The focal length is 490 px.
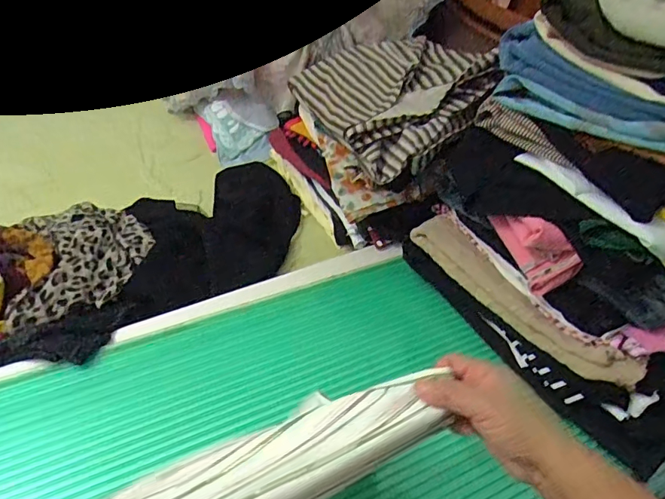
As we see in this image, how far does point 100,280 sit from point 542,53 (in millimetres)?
593

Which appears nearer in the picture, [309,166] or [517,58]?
[517,58]

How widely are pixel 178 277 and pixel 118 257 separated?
8.3cm

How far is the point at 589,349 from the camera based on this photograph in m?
0.544

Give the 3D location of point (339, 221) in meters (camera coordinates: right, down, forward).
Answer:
(0.011, -0.046, 0.795)

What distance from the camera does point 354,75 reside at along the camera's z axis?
0.723 metres

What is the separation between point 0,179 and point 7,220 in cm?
11.5

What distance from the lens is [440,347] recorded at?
0.638 meters

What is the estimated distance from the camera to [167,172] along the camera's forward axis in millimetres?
905

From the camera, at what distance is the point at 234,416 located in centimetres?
61.7

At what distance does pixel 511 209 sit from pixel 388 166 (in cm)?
16.0

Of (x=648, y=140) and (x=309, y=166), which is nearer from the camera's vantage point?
(x=648, y=140)

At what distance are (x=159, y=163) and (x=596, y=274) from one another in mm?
756

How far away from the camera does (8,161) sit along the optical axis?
2.869ft

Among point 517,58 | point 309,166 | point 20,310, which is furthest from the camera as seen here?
point 309,166

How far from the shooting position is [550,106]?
1.698 feet

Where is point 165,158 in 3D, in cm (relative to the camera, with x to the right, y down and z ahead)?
(-32.5, -17.6, 93.6)

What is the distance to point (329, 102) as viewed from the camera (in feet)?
2.293

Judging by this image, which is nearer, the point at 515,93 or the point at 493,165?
the point at 515,93

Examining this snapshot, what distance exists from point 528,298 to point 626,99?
244 mm

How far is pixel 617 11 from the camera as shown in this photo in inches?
17.84

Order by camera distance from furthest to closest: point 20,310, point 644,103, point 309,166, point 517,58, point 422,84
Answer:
point 309,166, point 422,84, point 20,310, point 517,58, point 644,103

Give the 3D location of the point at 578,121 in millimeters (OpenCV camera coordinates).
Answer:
(252, -131, 502)
